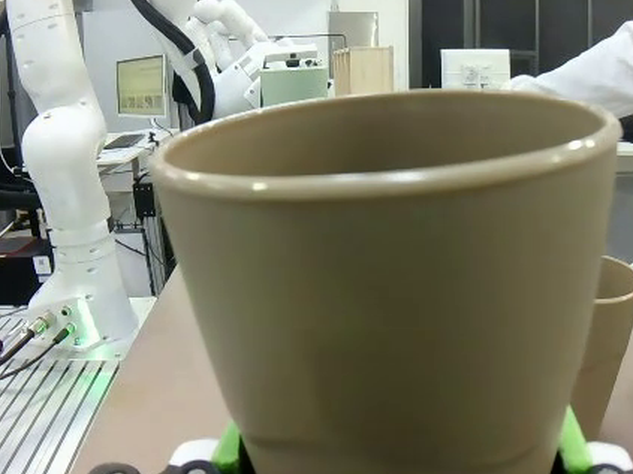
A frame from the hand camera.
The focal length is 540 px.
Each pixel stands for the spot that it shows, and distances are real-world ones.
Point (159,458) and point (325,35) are 580.0 cm apart.
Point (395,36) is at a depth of 574.2 cm.
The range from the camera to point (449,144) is 11.3 cm.
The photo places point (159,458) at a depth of 41.2 cm.
